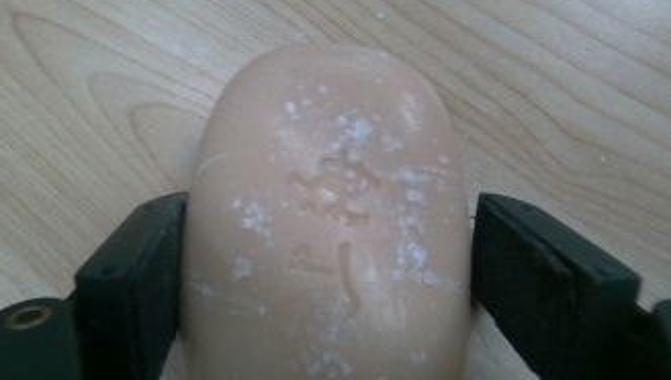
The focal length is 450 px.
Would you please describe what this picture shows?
A smooth, tan, soap-like bar with whitish specks and shallow stamped markings sits between two black gripper fingers above a light wood-grain surface.
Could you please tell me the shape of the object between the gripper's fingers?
Rounded, like an oval bar
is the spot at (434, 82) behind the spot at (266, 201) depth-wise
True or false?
True.
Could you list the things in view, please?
Tan soap-like bar, black gripper fingers, wood-grain surface
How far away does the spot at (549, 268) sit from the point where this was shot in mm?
Looks like 72 millimetres.
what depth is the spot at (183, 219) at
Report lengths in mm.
83 millimetres from the camera.
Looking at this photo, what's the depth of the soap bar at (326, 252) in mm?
It's 70 millimetres away.
